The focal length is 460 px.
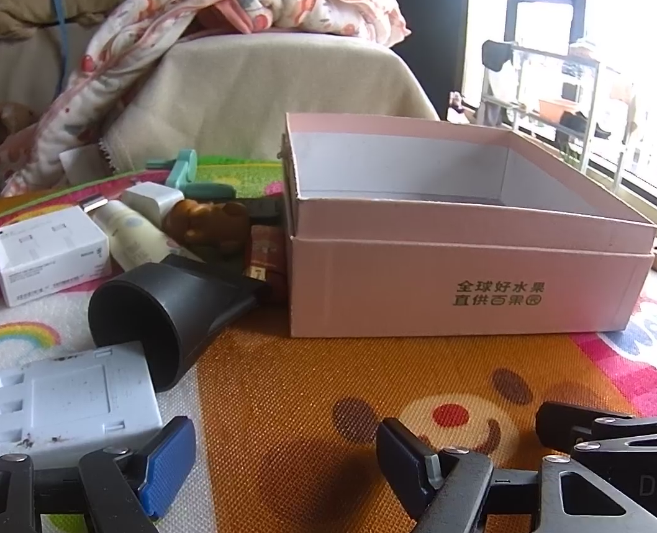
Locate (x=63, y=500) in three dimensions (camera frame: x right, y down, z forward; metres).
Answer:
(-0.054, 0.047, 0.075)

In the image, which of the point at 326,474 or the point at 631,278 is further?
the point at 631,278

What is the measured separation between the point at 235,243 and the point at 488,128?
241 mm

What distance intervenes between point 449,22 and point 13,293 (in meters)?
1.06

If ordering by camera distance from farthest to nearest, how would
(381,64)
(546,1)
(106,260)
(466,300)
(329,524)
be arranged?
1. (546,1)
2. (381,64)
3. (106,260)
4. (466,300)
5. (329,524)

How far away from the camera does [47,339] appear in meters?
0.20

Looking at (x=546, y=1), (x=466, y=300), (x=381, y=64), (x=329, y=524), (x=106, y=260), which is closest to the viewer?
(x=329, y=524)

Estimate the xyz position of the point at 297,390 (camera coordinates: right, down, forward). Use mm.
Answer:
(-13, 51, 186)

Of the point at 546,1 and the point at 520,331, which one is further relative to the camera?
the point at 546,1

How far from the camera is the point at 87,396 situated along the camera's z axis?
146 millimetres

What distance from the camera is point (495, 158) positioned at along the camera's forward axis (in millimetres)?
381

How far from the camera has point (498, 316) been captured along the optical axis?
0.718ft

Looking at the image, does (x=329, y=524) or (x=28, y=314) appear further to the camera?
(x=28, y=314)

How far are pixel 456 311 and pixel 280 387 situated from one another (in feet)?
0.29

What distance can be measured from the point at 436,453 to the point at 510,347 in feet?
0.45

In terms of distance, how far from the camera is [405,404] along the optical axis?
0.18 metres

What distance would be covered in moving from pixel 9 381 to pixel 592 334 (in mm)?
291

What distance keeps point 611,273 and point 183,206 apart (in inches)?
9.79

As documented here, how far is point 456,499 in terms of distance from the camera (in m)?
0.08

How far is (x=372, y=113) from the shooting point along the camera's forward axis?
483 millimetres

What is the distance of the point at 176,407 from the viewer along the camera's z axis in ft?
0.56

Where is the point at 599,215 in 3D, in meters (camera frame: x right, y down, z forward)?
(0.177, -0.037, 0.265)

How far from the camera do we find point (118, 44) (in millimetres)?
459
